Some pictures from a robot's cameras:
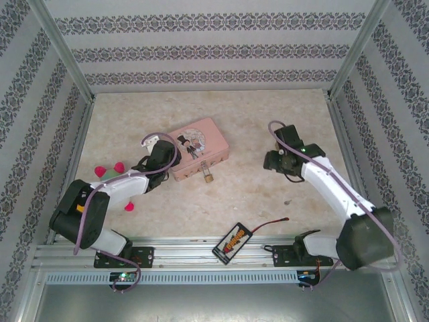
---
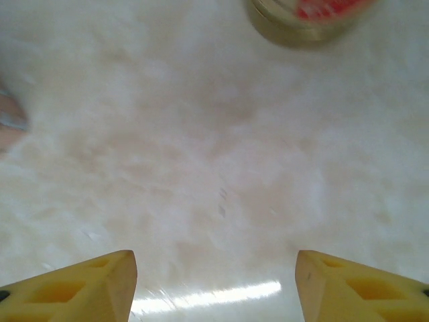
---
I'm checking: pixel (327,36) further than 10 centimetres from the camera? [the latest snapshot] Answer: yep
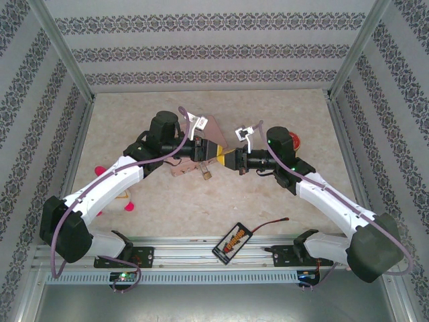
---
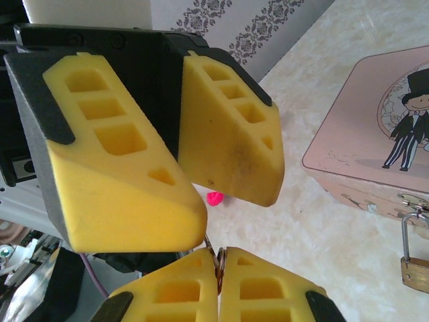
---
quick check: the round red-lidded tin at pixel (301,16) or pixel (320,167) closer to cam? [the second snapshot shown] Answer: round red-lidded tin at pixel (301,16)
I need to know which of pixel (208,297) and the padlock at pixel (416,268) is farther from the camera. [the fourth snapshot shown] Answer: padlock at pixel (416,268)
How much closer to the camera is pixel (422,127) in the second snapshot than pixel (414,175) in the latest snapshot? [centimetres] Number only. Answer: 3.0
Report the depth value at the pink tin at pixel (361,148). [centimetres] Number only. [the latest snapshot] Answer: 27.2
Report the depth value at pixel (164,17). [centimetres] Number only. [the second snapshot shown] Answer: 21.3
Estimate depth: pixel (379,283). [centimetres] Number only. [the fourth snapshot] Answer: 26.9
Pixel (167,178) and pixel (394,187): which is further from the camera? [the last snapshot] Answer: pixel (394,187)
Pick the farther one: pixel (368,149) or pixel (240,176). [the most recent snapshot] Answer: pixel (368,149)
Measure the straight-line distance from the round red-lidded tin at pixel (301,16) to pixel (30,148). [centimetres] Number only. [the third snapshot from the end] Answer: 24.0
